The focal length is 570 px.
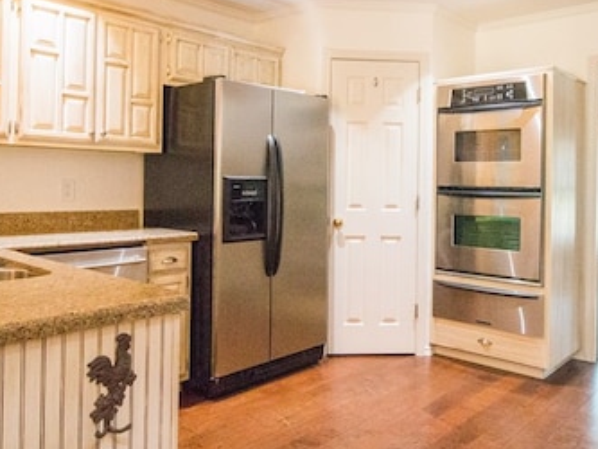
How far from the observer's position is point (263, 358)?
11.2ft

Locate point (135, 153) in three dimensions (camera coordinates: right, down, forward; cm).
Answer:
(-103, -46, 364)

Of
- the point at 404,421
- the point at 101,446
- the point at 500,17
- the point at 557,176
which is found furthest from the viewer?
the point at 500,17

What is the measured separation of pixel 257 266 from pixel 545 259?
5.70 feet

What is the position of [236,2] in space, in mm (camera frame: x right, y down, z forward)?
(-434, -1559, 3909)

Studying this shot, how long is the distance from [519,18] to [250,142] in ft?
7.54

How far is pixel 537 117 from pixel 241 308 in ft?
6.92

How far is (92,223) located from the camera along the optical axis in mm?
3451

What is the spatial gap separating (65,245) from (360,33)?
236cm

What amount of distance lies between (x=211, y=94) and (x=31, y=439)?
87.3 inches

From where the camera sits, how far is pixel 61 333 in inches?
50.6

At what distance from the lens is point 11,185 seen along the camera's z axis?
125 inches

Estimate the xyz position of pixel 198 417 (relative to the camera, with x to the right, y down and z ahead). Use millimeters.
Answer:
(-499, 968, 2980)

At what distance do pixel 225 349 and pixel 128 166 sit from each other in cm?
131

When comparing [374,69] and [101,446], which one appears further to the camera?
[374,69]

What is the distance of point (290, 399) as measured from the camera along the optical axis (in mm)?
3200

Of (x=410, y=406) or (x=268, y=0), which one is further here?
(x=268, y=0)

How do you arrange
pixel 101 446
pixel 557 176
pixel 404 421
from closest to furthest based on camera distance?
pixel 101 446 → pixel 404 421 → pixel 557 176

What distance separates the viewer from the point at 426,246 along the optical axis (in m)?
3.93

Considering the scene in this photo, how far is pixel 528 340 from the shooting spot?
11.4ft

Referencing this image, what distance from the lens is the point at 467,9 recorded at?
391 cm

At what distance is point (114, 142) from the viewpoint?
3247 mm

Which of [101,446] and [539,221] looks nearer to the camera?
[101,446]
